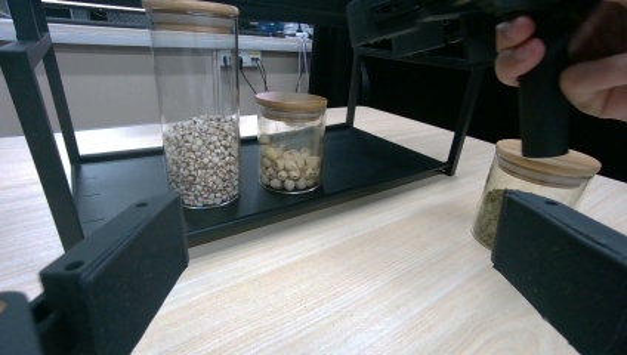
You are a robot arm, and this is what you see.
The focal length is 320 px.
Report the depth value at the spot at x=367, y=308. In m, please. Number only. 0.202
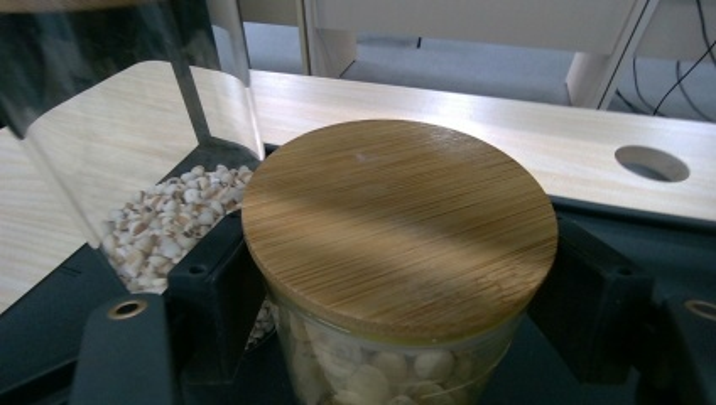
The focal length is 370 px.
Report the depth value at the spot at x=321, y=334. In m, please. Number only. 0.069
